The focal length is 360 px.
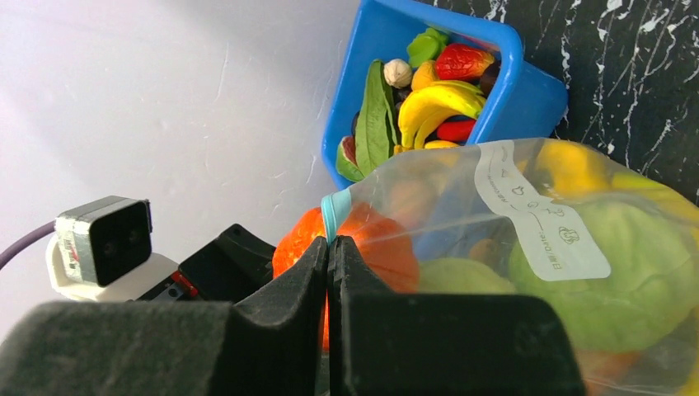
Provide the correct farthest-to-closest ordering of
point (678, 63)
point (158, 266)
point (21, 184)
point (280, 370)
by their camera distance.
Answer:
point (21, 184) → point (678, 63) → point (158, 266) → point (280, 370)

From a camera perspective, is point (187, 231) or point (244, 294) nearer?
point (244, 294)

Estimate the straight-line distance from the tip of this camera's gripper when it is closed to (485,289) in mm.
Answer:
76

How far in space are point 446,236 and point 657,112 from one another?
0.876 feet

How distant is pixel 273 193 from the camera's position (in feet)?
2.269

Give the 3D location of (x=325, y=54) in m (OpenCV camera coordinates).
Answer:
(-0.048, -0.285, 0.694)

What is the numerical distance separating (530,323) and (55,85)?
713 millimetres

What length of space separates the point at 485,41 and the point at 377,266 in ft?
0.887

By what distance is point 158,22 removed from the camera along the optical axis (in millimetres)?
579

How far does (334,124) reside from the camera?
0.663 meters

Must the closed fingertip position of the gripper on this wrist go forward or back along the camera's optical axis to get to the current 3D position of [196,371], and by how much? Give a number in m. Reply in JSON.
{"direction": "back", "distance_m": 0.115}

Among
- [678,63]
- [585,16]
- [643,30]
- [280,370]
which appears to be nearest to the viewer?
[280,370]

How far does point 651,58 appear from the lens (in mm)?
310

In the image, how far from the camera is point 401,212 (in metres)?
0.177

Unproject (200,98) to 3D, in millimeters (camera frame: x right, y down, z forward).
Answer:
(-260, -179, 620)

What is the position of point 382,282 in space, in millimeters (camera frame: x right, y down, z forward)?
(9, 22, 95)

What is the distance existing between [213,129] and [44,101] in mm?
244

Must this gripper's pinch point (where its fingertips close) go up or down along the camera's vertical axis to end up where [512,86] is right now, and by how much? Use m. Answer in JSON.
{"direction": "up", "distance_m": 0.113}

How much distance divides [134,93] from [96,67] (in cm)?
6.3

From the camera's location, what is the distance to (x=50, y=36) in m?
0.529

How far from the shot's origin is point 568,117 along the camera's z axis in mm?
376

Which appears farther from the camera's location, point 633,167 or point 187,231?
point 187,231

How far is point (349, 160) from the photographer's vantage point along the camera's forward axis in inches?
23.71

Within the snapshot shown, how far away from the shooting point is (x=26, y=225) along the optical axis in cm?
55.1

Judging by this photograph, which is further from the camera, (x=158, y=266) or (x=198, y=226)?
(x=198, y=226)

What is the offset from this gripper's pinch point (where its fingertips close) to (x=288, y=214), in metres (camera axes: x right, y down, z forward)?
(-0.114, 0.008, 0.559)

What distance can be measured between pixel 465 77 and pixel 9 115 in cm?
65.8
